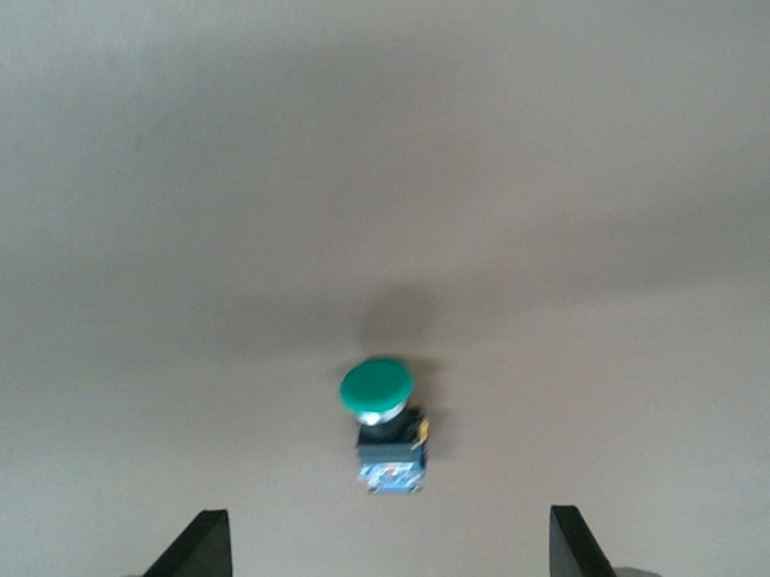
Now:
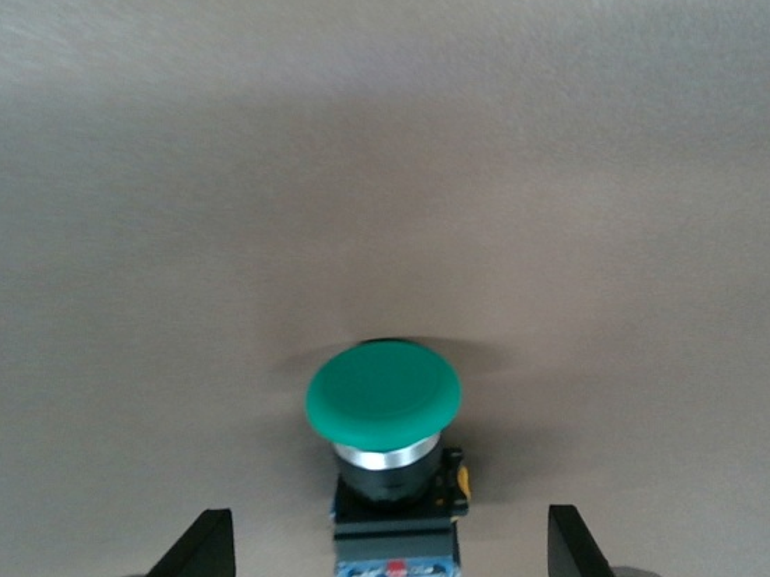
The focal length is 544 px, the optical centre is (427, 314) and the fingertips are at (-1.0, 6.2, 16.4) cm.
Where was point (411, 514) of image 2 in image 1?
[396, 442]
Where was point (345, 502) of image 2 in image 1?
[363, 438]
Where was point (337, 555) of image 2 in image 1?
[359, 463]
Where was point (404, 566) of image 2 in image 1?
[394, 469]
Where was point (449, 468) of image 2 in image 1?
[415, 421]
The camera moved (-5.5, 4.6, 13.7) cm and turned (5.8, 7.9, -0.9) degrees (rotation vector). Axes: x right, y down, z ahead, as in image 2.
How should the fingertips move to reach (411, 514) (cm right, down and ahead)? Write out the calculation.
Same point in image 1: (396, 442)
Lens distortion: small
Without the rotation = (396, 442) rotated by (-5.8, -7.9, 0.9) degrees = (315, 504)
Parallax in x = 315 - 411 = -96 px
Pixels from centre = 315 - 427 = -112 px
Depth = (focal length * move right - pixels from centre * move ahead) / parallax = (544 * (-5.5) - (-112) * 13.7) / (-96) = (-2992 - (-1534.4)) / (-96) = -1457.6 / (-96) = 15.2 cm
Right of the camera = (x - centre x) * depth / focal length = (411 - 427) * 15.2 / 544 = -0.4 cm
Down from the camera = (y - centre y) * depth / focal length = (514 - 314) * 15.2 / 544 = 5.6 cm
Offset = (right, down, depth) - fingertips = (-0.4, 5.6, 15.2) - (-1.0, 6.2, 16.4) = (0.6, -0.6, -1.2) cm
Is that point where the fingertips would close? yes
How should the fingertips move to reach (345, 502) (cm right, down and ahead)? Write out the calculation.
Same point in image 1: (363, 438)
Lens distortion: small
Without the rotation = (363, 438) rotated by (-5.8, -7.9, 0.9) degrees = (280, 500)
Parallax in x = 280 - 345 = -65 px
Pixels from centre = 280 - 427 = -147 px
Depth = (focal length * move right - pixels from centre * move ahead) / parallax = (544 * (-5.5) - (-147) * 13.7) / (-65) = (-2992 - (-2013.9)) / (-65) = -978.1 / (-65) = 15.0 cm
Right of the camera = (x - centre x) * depth / focal length = (345 - 427) * 15.0 / 544 = -2.3 cm
Down from the camera = (y - centre y) * depth / focal length = (502 - 314) * 15.0 / 544 = 5.2 cm
Offset = (right, down, depth) - fingertips = (-2.3, 5.2, 15.0) - (-1.0, 6.2, 16.4) = (-1.3, -1.0, -1.4) cm
Is that point where the fingertips would close? maybe
